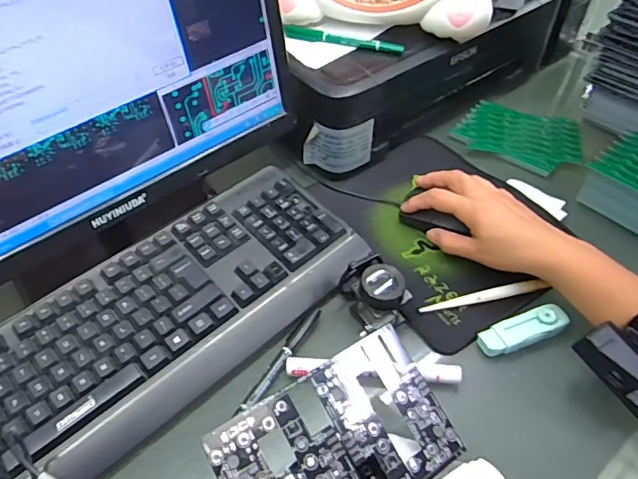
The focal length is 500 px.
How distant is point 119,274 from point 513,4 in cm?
53.9

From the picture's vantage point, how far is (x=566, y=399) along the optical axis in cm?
42.9

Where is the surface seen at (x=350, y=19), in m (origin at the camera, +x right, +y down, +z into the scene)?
(0.034, -0.253, 0.578)

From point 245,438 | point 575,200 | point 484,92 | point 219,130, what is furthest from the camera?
point 484,92

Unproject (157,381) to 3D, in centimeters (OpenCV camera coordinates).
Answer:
(-13.4, 11.5, 40.7)

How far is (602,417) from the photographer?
16.41 inches

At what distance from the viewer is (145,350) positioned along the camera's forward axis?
41.4 centimetres

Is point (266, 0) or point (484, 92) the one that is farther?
point (484, 92)

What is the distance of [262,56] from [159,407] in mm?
341

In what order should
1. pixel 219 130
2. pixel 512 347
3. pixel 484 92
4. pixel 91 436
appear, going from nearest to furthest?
pixel 91 436
pixel 512 347
pixel 219 130
pixel 484 92

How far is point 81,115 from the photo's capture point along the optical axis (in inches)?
15.98

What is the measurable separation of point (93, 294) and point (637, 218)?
0.533 metres

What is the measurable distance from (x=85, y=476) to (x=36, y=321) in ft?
0.448

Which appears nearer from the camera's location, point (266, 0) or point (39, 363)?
point (39, 363)

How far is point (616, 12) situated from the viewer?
58.6 cm

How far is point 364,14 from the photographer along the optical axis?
1.858 ft

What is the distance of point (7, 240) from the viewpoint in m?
0.410

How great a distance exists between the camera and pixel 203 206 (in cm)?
51.1

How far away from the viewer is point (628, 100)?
1.993 ft

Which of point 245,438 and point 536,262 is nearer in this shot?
point 245,438

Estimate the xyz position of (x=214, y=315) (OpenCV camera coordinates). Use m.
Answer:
(-0.094, 0.067, 0.442)

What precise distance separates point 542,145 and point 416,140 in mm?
146

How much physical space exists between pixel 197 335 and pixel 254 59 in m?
0.271
